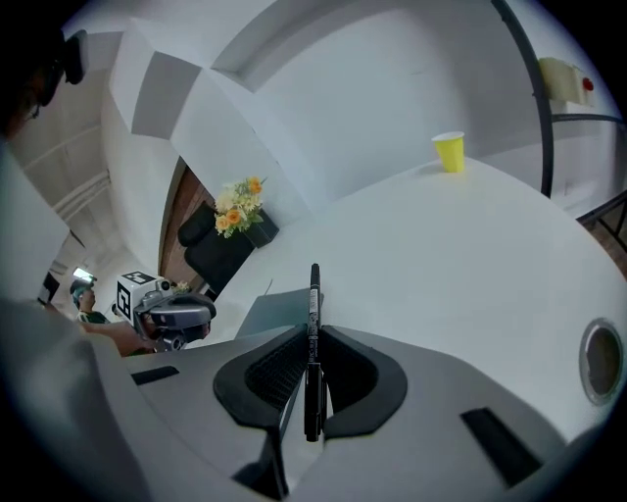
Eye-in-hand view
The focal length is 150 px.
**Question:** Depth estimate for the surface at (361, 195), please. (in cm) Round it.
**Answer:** Looks like 40 cm.

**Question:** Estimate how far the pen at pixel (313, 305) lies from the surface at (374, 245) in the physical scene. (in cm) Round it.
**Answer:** About 14 cm.

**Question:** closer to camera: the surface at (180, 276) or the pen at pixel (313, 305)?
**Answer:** the pen at pixel (313, 305)

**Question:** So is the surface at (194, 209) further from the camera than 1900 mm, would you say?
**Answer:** no

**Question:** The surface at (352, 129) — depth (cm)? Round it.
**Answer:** Somewhere near 46 cm.

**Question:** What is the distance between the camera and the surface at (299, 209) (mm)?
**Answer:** Maybe 545 mm.

